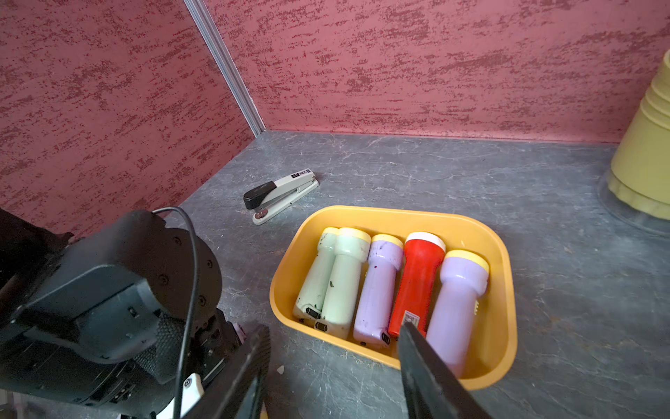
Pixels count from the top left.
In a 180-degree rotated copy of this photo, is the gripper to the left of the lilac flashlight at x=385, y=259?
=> No
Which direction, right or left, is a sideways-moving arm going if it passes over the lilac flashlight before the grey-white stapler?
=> Left
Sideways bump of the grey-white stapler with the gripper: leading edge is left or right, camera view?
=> Left
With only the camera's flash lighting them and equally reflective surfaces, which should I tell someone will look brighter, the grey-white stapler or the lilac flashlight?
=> The lilac flashlight
